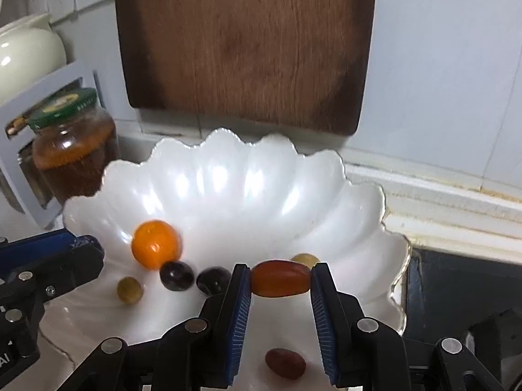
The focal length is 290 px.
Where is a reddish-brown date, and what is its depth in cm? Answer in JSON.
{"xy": [281, 278], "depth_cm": 11.9}
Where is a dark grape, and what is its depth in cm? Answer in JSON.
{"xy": [176, 275], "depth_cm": 20.7}
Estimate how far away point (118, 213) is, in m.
0.249
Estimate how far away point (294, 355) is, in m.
0.160
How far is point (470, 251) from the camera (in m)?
0.255
